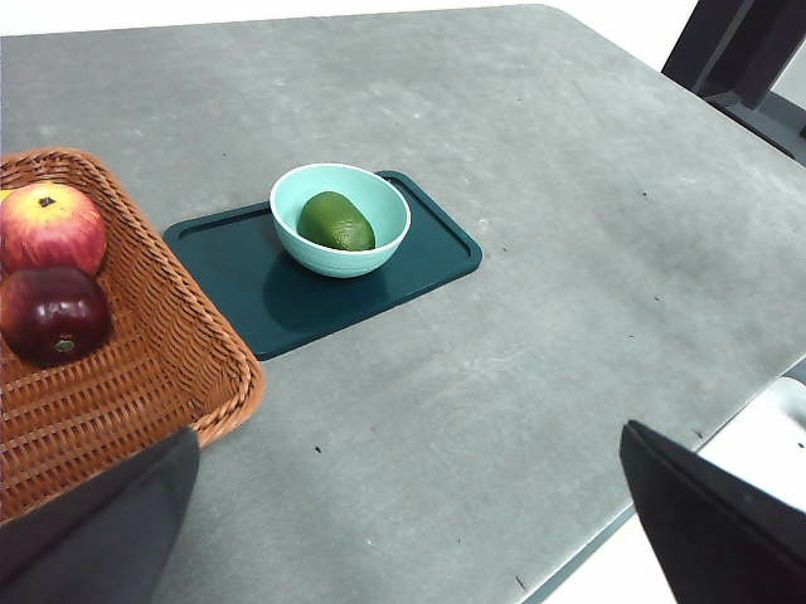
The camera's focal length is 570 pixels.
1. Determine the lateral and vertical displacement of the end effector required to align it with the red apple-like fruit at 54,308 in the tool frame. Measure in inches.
left 8.8 and down 2.3
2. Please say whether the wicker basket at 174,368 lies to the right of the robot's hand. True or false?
false
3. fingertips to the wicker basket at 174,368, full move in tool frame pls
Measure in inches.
left 6.6, down 4.4 and forward 10.0
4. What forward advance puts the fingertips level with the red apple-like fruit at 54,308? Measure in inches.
9.0
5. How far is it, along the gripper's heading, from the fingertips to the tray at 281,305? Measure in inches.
13.4
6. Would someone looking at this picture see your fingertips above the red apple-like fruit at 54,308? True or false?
false
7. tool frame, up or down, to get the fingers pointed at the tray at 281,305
down
